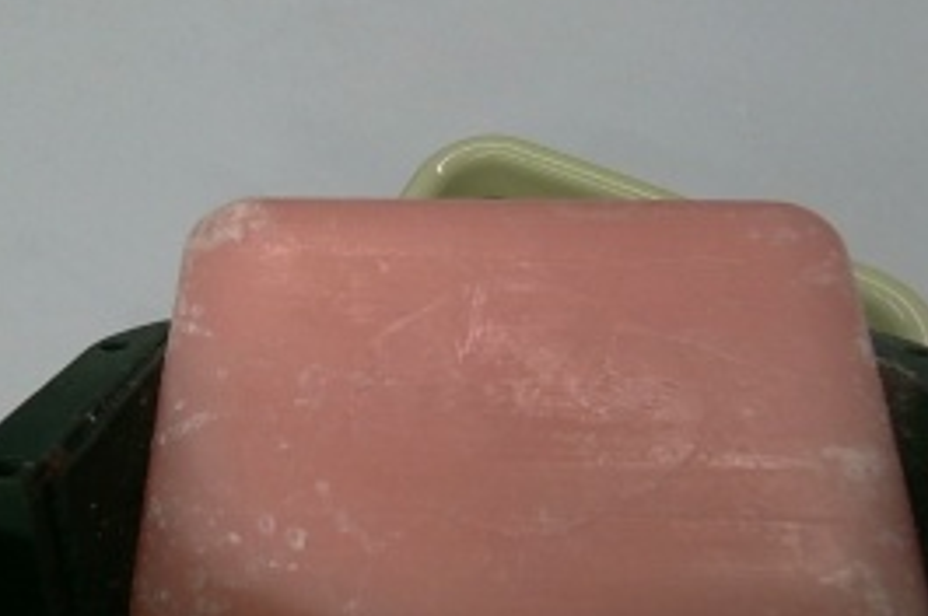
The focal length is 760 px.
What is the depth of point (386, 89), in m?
0.244
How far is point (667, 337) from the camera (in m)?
0.076
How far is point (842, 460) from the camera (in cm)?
7.1
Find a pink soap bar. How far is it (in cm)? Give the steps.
Pixel: (527, 474)
Opposite edges: (155, 444), (891, 444)
Span in the image = 891 - 155 = 736 px
Real span ≈ 7.1 cm
Distance = focal length · real span / span in the image = 760 · 7.1 / 736 = 7.3 cm
